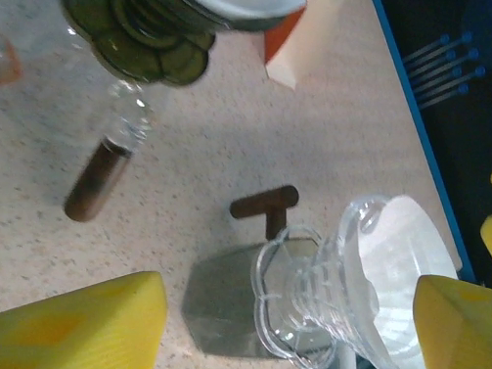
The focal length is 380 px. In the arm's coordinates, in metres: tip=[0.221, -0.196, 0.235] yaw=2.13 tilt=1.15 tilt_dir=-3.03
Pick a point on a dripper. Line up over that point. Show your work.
Dripper: pixel (362, 292)
Where the gripper would land: (37, 328)
Gap right in the picture ≈ 0.095 m
Gap up in the picture ≈ 0.015 m
Picture right, in the arm's axes = (cos(yaw), sin(yaw)) = (cos(2.13), sin(2.13)) = (-0.531, 0.848)
Picture up, in the arm's axes = (-sin(yaw), cos(yaw)) = (-0.848, -0.531)
Move = gap right × picture right + gap up × picture up = 0.095 × (-0.531, 0.848) + 0.015 × (-0.848, -0.531) = (-0.063, 0.073) m
Target = tip + move = (0.221, -0.196) + (-0.063, 0.073) = (0.158, -0.123) m
Distance to move = √((-0.063)² + 0.073²) = 0.096 m
Lined up already (within 0.02 m)? 0.096 ≥ 0.02, so no
